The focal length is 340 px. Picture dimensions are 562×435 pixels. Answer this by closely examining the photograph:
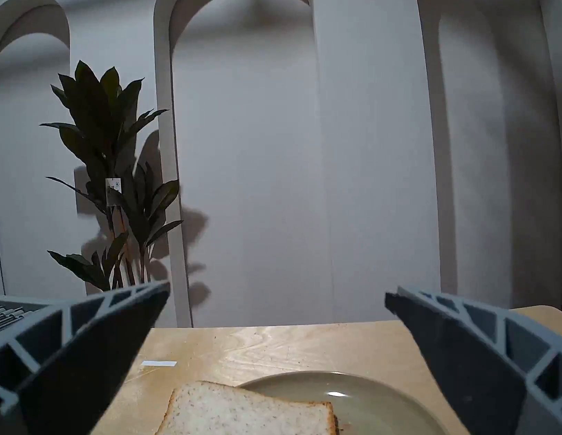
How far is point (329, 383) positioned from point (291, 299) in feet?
5.050

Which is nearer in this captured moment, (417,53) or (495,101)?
(417,53)

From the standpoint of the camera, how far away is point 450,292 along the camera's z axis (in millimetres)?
1739

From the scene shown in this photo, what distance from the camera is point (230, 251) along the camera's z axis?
1.828m

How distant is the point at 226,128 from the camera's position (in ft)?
5.786

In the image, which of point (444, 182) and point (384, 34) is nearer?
point (384, 34)

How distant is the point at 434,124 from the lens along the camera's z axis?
167.0cm

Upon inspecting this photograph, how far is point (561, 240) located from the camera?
1654mm

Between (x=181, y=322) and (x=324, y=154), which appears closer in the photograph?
(x=324, y=154)

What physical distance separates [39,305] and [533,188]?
2.079 meters

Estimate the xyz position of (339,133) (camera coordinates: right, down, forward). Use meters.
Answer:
(0.273, -0.382, 1.533)

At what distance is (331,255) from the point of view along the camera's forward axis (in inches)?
62.83

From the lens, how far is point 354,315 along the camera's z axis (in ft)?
5.299

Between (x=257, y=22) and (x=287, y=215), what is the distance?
1047mm

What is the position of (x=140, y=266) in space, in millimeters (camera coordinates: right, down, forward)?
(-690, 249, 1647)

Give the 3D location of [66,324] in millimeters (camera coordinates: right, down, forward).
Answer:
(-52, 27, 78)

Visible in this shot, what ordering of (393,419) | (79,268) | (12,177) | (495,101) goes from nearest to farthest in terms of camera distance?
(393,419) → (79,268) → (495,101) → (12,177)

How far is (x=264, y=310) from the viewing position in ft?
6.039

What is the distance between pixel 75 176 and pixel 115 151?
1.231ft

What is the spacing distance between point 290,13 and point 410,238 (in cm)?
131.3

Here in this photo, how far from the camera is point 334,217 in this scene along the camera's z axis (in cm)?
157.5

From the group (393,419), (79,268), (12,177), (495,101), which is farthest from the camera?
(12,177)

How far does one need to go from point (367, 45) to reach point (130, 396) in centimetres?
160.9
